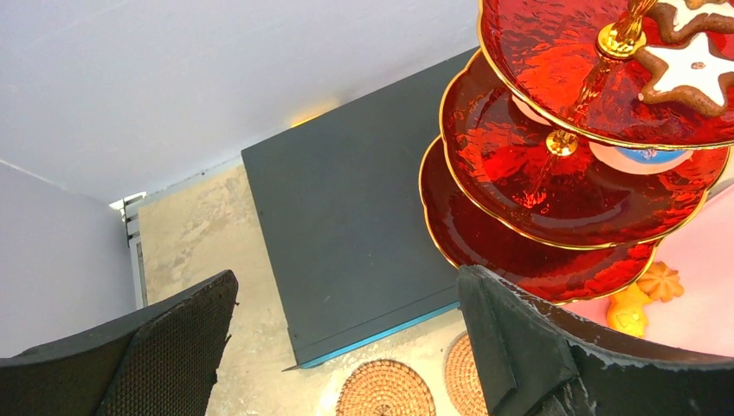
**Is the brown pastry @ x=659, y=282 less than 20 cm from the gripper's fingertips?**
no

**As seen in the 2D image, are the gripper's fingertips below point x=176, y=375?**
no

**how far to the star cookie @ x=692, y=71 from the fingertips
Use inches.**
7.4 in

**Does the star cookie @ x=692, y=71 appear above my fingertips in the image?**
yes

